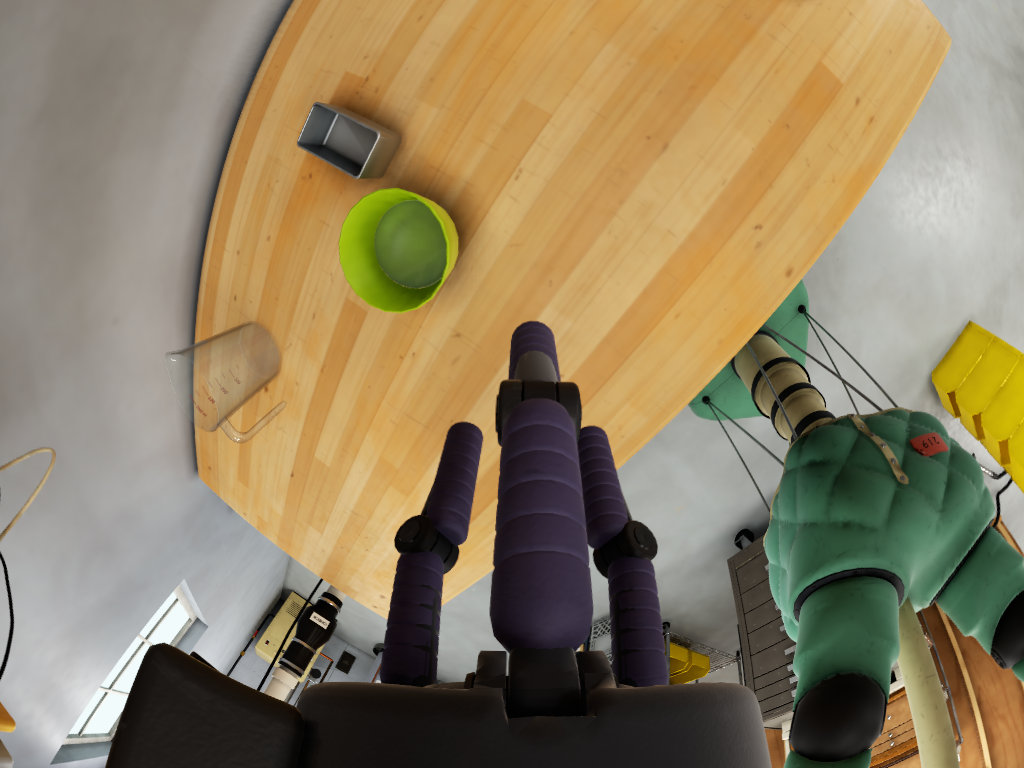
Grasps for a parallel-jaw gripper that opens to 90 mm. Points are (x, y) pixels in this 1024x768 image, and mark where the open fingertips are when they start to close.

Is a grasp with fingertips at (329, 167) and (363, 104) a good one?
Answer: Yes

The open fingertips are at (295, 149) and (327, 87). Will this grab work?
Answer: No

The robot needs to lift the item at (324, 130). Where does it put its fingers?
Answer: [[333, 170], [375, 110]]

